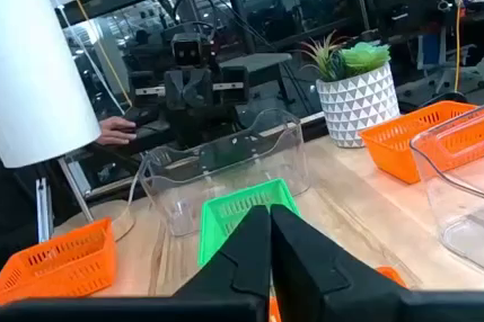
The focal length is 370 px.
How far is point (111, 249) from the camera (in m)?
0.487
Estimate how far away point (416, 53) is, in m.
3.413
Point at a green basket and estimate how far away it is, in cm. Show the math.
Location: (225, 208)
Edges: (200, 236), (288, 188)
Apparent span = √((288 - 200)² + (236 - 188)²) = 100 px
Actual span ≈ 12.0 cm
Distance from the camera = focal length · actual span / apparent span = 370 · 12.0 / 100 = 44.4 cm
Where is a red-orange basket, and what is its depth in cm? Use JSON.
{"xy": [64, 268], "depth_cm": 41.7}
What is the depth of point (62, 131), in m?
0.548
